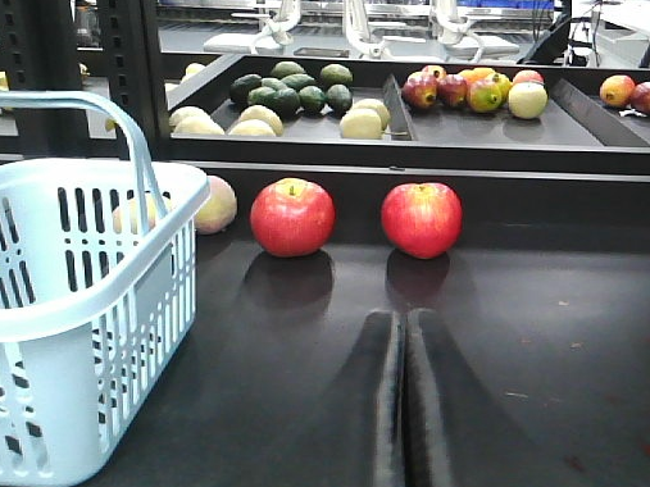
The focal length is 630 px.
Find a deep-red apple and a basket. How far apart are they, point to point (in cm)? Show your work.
Deep-red apple: at (292, 212), depth ≈ 72.3 cm
Basket: at (95, 290), depth ≈ 38.1 cm
Gap in the image plane ≈ 7.0 cm
Depth gap = 72.3 - 38.1 = 34.2 cm
Straight-line distance = √(gap in the image plane² + depth gap²) = √(7.0² + 34.2²) = 34.9 cm
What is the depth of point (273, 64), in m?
1.594
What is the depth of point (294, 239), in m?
0.728
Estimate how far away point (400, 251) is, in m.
0.790
